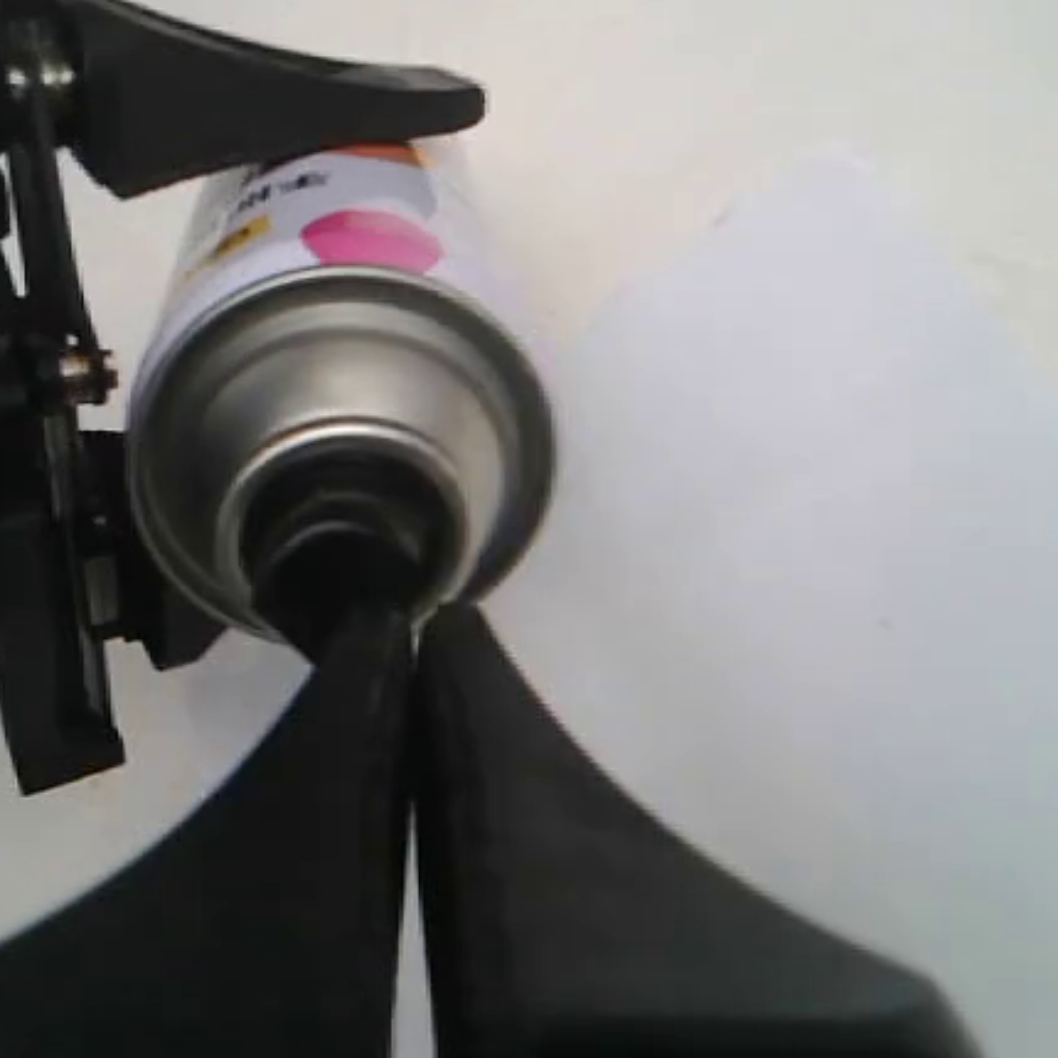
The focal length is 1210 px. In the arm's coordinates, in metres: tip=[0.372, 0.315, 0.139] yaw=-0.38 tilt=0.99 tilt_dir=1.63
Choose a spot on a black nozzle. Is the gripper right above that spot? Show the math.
Black nozzle: at (328, 537)
Going straight down, the gripper lands at: (822, 922)
Error right in the image ≈ -0.009 m
Error up in the image ≈ 0.025 m
Image right, in the arm's axes = (cos(yaw), sin(yaw)) = (cos(-0.38), sin(-0.38)) = (0.929, -0.371)
Image up, in the arm's axes = (-sin(yaw), cos(yaw)) = (0.371, 0.929)
Move = error right × image right + error up × image up = -0.009 × (0.929, -0.371) + 0.025 × (0.371, 0.929) = (0.001, 0.027) m
Target = tip + move = (0.372, 0.315) + (0.001, 0.027) = (0.373, 0.342) m
Length of the move = √(0.001² + 0.027²) = 0.027 m
Lined up (within 0.02 m)? 0.027 ≥ 0.02, so no
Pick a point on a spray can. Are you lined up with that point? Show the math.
Spray can: at (353, 431)
Going straight down, the gripper lands at: (822, 922)
Error right in the image ≈ -0.006 m
Error up in the image ≈ 0.037 m
Image right, in the arm's axes = (cos(yaw), sin(yaw)) = (cos(-0.38), sin(-0.38)) = (0.929, -0.371)
Image up, in the arm's axes = (-sin(yaw), cos(yaw)) = (0.371, 0.929)
Move = error right × image right + error up × image up = -0.006 × (0.929, -0.371) + 0.037 × (0.371, 0.929) = (0.008, 0.037) m
Target = tip + move = (0.372, 0.315) + (0.008, 0.037) = (0.380, 0.352) m
Length of the move = √(0.008² + 0.037²) = 0.038 m
Lined up (within 0.02 m)? 0.038 ≥ 0.02, so no
